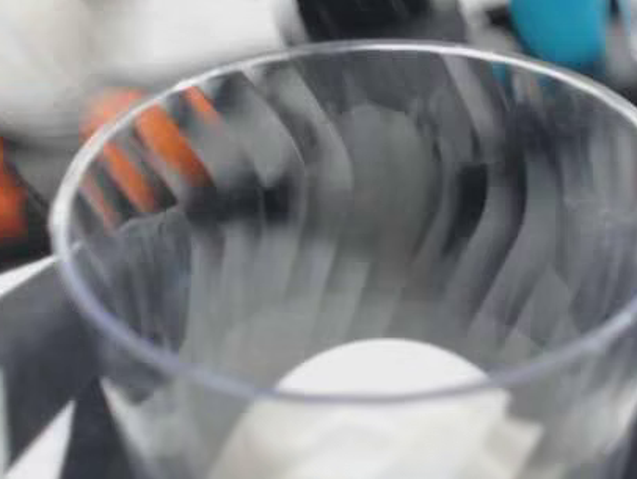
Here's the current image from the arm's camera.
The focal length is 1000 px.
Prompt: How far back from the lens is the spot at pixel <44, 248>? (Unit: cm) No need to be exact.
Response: Estimated at 69 centimeters.

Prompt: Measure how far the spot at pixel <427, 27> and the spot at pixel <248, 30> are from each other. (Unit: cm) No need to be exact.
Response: Somewhere around 28 centimeters.

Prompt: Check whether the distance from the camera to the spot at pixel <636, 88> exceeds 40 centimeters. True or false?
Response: true

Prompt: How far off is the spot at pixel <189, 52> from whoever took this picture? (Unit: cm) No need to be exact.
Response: The depth is 87 centimeters.

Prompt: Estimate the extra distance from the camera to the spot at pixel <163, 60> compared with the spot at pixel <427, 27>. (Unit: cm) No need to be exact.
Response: Something like 25 centimeters.

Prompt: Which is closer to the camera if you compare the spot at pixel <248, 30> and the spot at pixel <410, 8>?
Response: The spot at pixel <410, 8>, it seems.

